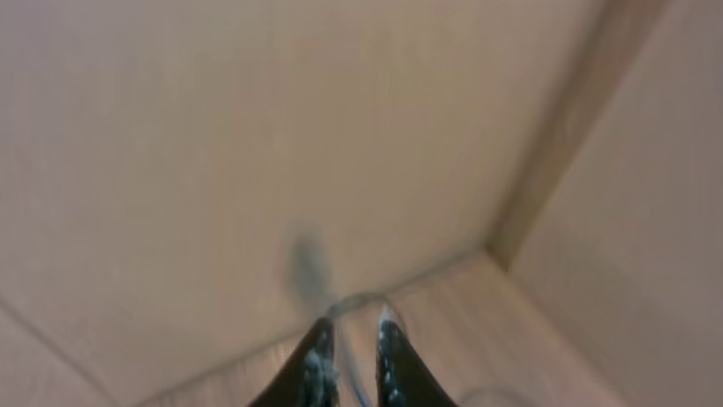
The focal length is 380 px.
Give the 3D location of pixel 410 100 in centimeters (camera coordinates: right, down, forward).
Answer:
(5.2, -11.0, 40.0)

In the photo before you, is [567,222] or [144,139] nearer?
[144,139]

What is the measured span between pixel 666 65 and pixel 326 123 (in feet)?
1.137

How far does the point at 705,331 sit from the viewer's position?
414mm

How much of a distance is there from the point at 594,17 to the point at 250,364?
0.621 metres

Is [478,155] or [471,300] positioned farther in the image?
[471,300]

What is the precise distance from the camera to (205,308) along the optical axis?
45.2cm

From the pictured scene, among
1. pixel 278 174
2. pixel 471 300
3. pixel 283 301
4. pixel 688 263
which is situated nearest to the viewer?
pixel 278 174

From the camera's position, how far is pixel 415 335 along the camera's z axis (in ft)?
1.881

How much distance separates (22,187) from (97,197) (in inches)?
1.80

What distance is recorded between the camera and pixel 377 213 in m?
0.500

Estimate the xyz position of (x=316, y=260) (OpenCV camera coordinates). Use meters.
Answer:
(-0.060, 0.076, 0.501)

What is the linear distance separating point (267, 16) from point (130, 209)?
0.200 m

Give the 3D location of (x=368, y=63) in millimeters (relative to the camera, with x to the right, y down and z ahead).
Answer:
(6, -129, 344)

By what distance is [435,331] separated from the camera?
0.581 metres

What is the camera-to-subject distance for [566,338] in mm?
583

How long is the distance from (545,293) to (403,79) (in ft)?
1.442

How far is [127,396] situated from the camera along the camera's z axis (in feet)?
1.582

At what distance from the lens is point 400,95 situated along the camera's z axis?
1.275ft

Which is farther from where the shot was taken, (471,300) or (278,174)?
(471,300)

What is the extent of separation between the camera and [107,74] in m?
0.242

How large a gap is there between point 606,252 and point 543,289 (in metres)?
0.143

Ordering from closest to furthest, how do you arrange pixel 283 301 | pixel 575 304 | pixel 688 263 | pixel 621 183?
pixel 688 263
pixel 621 183
pixel 283 301
pixel 575 304
